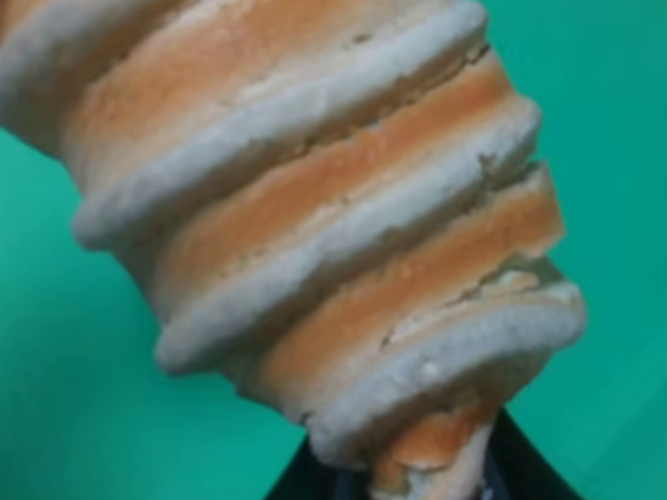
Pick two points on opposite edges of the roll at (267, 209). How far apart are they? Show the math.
True span ≈ 5.5 cm
Opposite edges: (144, 292), (496, 58)
Span in pixels = √((496 - 144)² + (292 - 58)²) = 423 px
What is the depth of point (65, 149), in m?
0.097
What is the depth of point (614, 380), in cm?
33.9
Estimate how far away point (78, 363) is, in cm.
33.5
